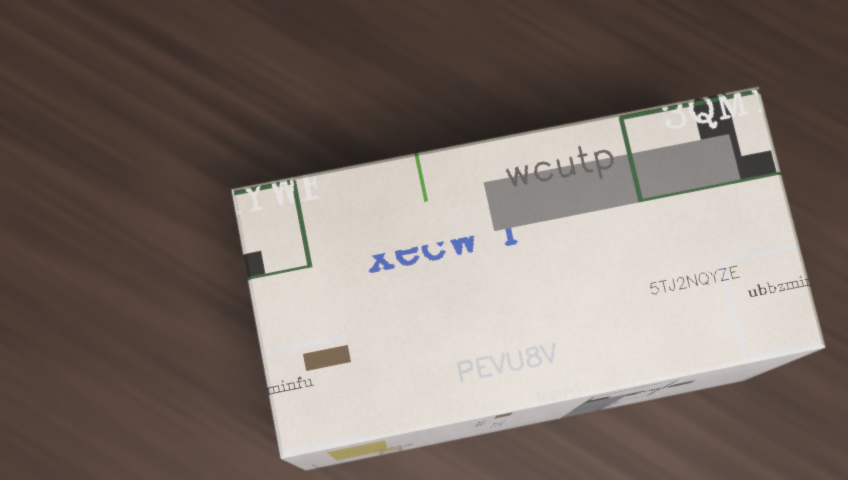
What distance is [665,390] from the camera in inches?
13.82

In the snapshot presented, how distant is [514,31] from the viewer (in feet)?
1.321

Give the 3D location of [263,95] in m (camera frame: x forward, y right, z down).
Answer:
(0.398, -0.045, -0.040)

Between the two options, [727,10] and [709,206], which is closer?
[709,206]

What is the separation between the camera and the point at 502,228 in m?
0.312

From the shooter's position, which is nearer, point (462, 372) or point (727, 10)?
point (462, 372)

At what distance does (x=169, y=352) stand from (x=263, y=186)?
8.9 cm

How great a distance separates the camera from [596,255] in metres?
0.311

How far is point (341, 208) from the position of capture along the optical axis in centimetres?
31.3

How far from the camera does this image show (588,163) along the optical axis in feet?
1.034

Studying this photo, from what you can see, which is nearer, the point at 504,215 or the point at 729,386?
the point at 504,215

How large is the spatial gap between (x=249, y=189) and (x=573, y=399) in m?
0.084

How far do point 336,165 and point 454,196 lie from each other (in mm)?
88

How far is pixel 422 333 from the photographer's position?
308mm

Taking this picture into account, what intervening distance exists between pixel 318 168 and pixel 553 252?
0.339 ft

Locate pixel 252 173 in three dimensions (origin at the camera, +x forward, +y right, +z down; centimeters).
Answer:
(39.4, -4.7, -1.8)

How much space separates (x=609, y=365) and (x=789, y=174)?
0.117m

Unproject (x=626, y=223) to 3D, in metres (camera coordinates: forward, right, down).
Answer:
(0.313, 0.044, -0.004)

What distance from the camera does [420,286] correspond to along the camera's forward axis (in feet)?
1.016

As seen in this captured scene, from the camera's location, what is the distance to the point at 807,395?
15.12 inches
